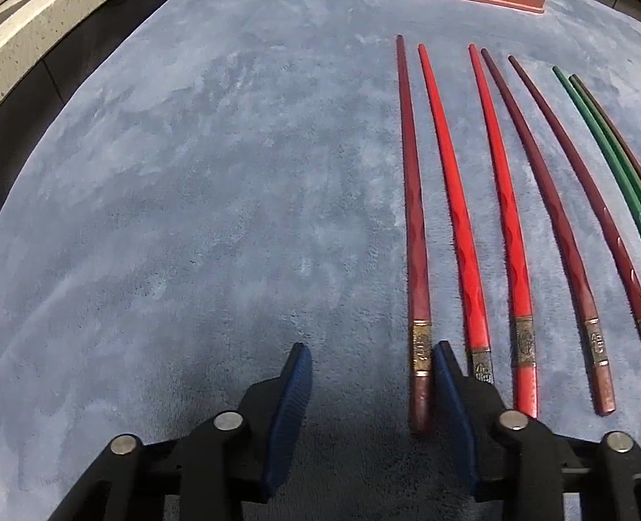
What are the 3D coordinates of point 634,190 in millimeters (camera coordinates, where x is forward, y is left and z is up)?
(155, -184, 42)

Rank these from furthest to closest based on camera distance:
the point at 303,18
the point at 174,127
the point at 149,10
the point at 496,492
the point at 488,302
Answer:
the point at 149,10 > the point at 303,18 > the point at 174,127 > the point at 488,302 > the point at 496,492

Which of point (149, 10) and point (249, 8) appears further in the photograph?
point (149, 10)

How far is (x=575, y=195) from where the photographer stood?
15.2 centimetres

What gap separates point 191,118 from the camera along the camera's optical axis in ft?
0.61

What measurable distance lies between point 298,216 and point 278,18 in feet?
0.63

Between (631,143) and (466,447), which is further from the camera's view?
(631,143)

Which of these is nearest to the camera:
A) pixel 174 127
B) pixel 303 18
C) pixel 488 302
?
pixel 488 302

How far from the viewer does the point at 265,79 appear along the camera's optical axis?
198 millimetres

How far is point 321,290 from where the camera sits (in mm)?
136

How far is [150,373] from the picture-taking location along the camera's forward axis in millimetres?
123

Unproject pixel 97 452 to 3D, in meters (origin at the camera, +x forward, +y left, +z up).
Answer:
(0.108, 0.089, -0.073)

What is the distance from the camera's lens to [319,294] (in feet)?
0.44

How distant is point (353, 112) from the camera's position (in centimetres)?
18.0

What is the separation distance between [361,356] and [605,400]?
0.10 m

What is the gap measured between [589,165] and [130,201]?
0.25m

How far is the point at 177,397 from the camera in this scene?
11.9cm

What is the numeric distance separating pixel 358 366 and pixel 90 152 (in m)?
0.19

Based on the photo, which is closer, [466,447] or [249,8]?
[466,447]

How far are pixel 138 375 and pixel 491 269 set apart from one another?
14.5cm

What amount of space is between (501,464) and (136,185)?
184 millimetres

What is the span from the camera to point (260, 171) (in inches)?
6.43

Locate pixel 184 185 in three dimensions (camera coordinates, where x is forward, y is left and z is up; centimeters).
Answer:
(16.2, 6.5, 3.5)
